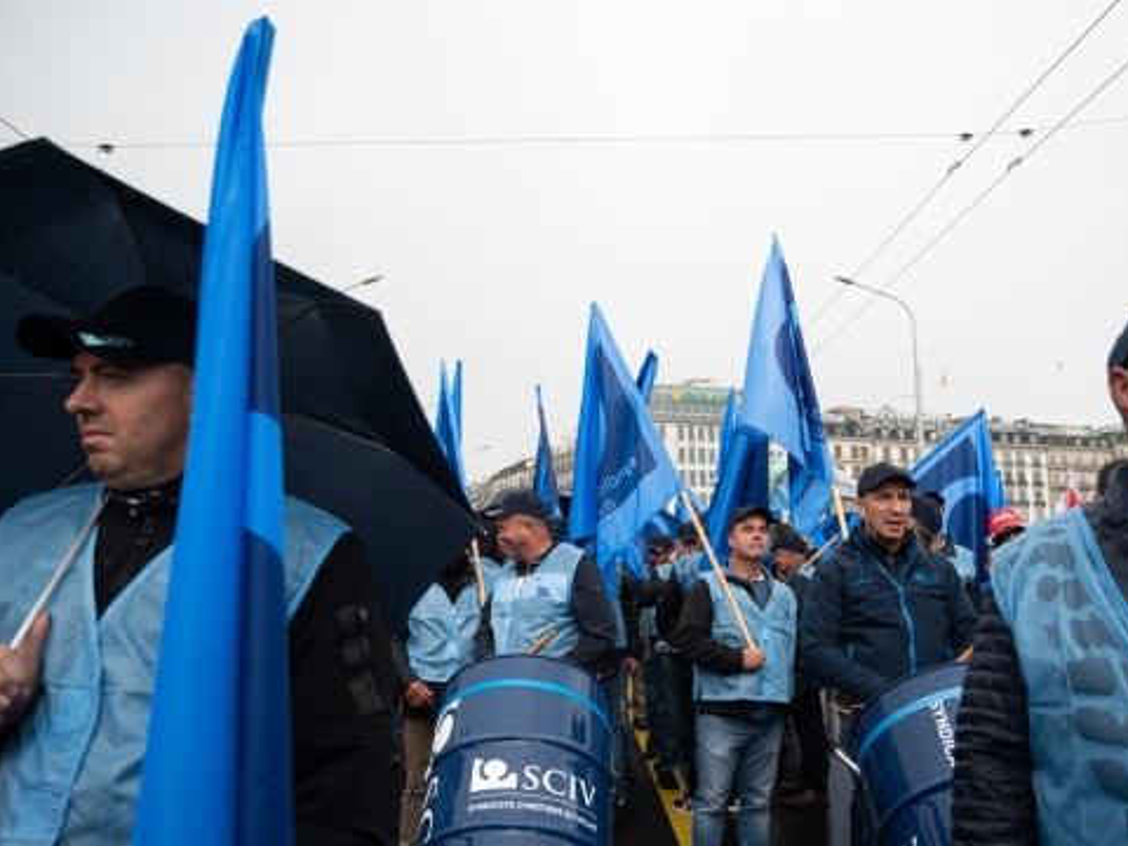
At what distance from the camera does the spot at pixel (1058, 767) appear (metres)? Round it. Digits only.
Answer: 1.5
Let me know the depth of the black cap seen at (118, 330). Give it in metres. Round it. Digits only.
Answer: 1.5
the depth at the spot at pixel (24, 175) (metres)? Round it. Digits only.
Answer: 1.5
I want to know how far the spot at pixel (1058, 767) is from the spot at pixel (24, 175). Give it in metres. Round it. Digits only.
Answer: 1.7
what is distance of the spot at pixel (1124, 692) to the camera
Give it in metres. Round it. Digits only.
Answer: 1.5
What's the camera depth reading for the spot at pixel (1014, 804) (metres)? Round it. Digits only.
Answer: 1.6
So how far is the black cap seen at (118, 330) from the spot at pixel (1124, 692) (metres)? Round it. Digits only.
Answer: 1.5
